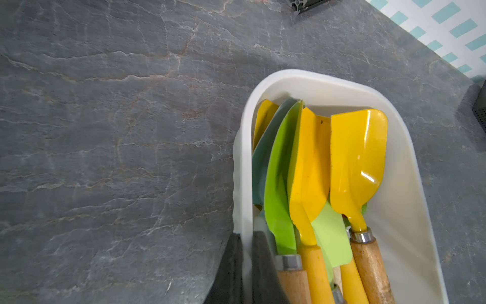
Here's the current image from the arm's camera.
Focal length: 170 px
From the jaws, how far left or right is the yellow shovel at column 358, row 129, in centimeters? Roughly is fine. 11 centimeters to the right
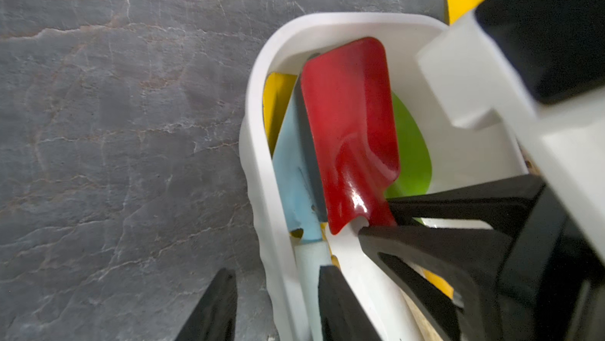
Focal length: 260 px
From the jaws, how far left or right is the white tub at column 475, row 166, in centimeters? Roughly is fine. 14 centimeters to the right
